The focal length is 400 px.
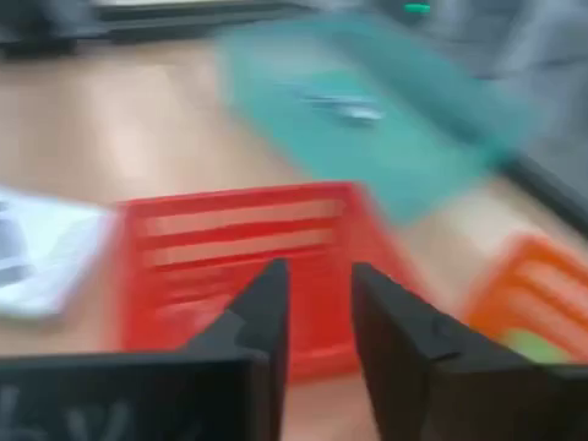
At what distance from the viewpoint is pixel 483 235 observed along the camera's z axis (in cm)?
32.8

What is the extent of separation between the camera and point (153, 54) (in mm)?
471

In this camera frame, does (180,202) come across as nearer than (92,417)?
No

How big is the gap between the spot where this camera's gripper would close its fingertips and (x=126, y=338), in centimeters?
11.0

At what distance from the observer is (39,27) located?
0.41m

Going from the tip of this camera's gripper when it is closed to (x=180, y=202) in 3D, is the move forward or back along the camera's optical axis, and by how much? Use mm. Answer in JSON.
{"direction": "forward", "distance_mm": 122}

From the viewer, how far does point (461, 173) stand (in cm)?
32.5

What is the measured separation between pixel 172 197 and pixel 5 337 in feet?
0.39

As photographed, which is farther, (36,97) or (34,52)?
(34,52)

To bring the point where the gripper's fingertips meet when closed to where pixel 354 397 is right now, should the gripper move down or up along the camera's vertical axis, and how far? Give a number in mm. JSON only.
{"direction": "down", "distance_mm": 80}

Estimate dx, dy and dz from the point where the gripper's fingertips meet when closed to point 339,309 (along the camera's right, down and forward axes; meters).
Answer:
(0.020, 0.039, 0.149)

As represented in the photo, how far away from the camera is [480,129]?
1.331 ft

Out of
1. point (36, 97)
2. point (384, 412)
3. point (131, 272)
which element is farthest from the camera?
point (36, 97)

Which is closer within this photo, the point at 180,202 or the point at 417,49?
the point at 180,202

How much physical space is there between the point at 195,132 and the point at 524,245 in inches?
11.30

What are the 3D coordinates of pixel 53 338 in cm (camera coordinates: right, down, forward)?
(-13.5, 6.6, 22.0)

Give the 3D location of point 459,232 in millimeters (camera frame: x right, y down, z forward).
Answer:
(137, 10, 327)

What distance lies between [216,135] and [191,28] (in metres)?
0.22

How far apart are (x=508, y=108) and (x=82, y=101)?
0.41 m

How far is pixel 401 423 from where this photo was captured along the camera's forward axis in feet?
0.23

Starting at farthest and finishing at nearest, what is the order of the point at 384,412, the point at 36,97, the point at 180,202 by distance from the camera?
the point at 36,97, the point at 180,202, the point at 384,412

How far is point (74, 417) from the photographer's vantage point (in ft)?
0.12

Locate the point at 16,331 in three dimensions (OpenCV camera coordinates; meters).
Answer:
(-0.155, 0.062, 0.220)

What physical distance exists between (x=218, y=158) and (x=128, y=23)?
0.857 ft

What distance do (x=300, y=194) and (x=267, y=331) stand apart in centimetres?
18.9

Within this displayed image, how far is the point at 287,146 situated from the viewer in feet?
1.22

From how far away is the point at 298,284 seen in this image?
266 mm
